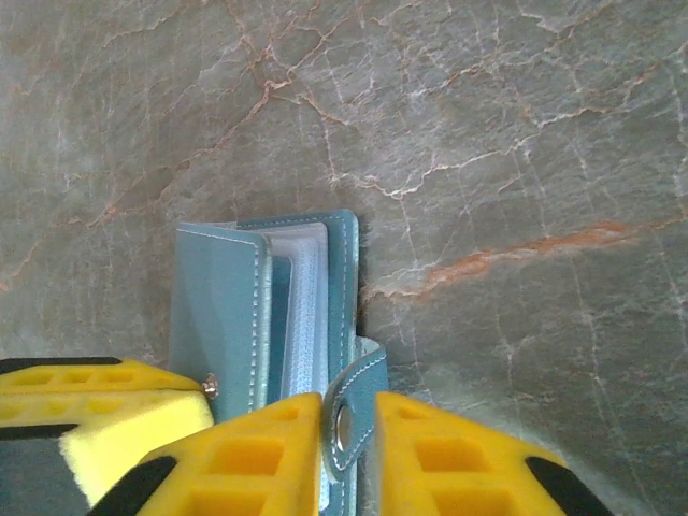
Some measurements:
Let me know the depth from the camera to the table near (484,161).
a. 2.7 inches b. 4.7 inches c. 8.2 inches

b. 4.7 inches

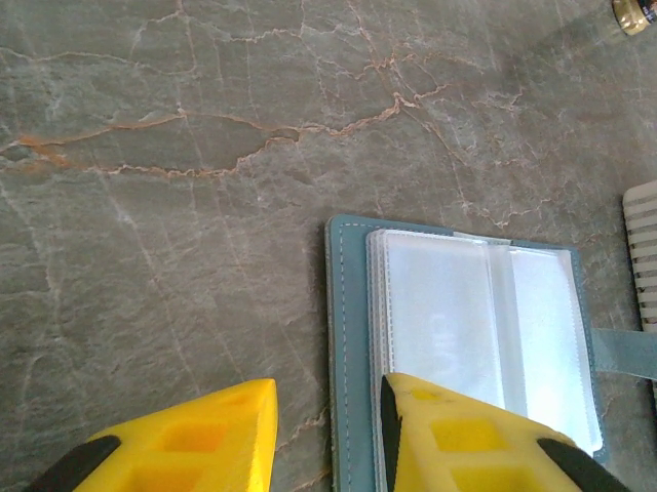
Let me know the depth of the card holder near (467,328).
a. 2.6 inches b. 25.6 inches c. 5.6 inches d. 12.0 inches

c. 5.6 inches

